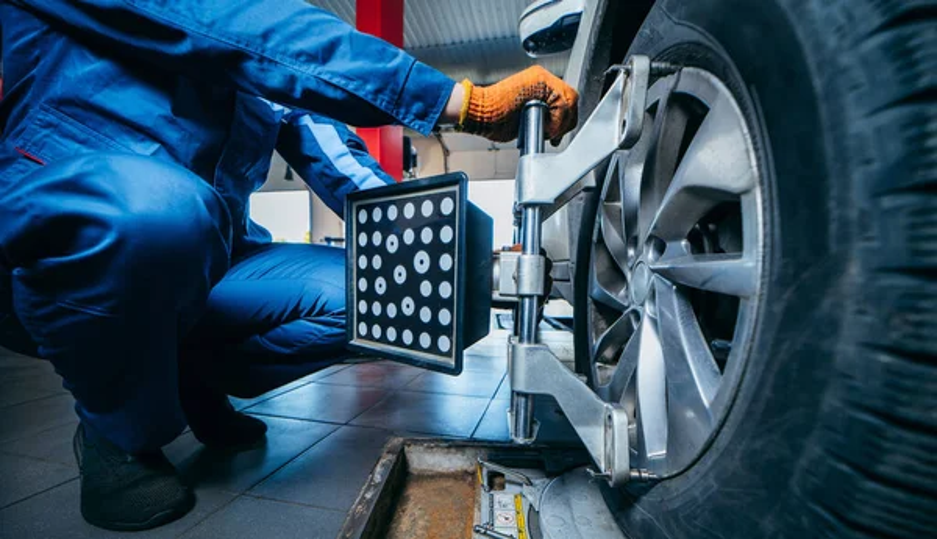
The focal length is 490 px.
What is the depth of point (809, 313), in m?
0.34
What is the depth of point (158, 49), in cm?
63.1
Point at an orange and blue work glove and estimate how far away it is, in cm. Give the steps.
Position in the image: (511, 102)
Endpoints: (461, 111), (578, 99)
Size in pixels = sqrt((578 - 461)**2 + (111 - 99)**2) = 118 px
Physical size ~ 15.0 cm
Distance = focal length * physical size / size in pixels = 490 * 15.0 / 118 = 62.3 cm
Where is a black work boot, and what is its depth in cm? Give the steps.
Position in the image: (127, 486)
Endpoints: (75, 456), (183, 514)
Size in pixels = sqrt((183 - 75)**2 + (514 - 456)**2) = 123 px
Physical size ~ 16.6 cm
Distance = focal length * physical size / size in pixels = 490 * 16.6 / 123 = 66.1 cm
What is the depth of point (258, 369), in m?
0.88
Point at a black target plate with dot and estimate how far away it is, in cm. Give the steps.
Position in the image: (417, 272)
Endpoints: (416, 182), (420, 366)
Size in pixels = sqrt((420 - 416)**2 + (366 - 182)**2) = 184 px
Physical size ~ 24.2 cm
Distance = focal length * physical size / size in pixels = 490 * 24.2 / 184 = 64.4 cm
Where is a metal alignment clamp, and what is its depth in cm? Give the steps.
Position in the image: (531, 266)
Endpoints: (594, 472), (616, 66)
Size in pixels = sqrt((616 - 594)**2 + (472 - 66)**2) = 407 px
Physical size ~ 44.3 cm
Distance = focal length * physical size / size in pixels = 490 * 44.3 / 407 = 53.3 cm
